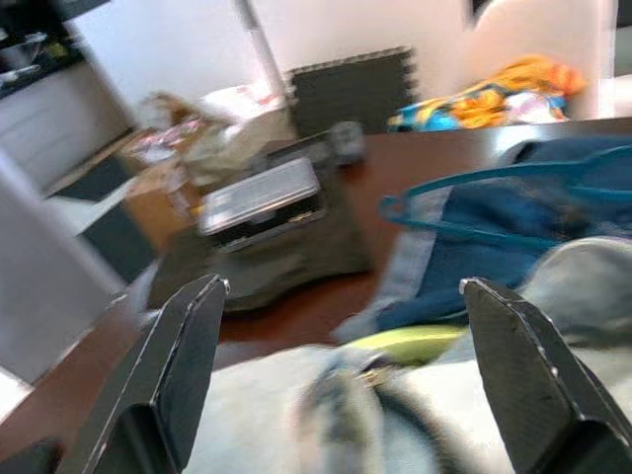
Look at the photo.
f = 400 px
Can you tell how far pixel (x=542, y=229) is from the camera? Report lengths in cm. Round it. approximately 35 cm
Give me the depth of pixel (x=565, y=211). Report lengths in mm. approximately 362 mm
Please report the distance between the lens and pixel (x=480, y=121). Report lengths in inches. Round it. approximately 32 in
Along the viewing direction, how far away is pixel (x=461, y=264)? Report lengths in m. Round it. approximately 0.35 m
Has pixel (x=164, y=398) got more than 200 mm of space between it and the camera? no
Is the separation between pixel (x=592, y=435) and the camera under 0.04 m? no
